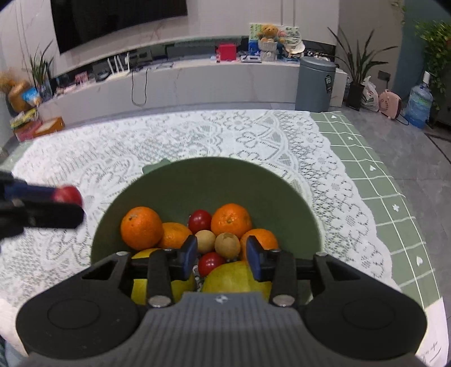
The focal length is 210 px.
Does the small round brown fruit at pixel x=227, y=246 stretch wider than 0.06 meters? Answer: No
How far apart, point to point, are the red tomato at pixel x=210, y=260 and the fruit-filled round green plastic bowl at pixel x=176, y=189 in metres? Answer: 0.09 meters
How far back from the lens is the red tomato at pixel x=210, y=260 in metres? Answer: 0.21 meters
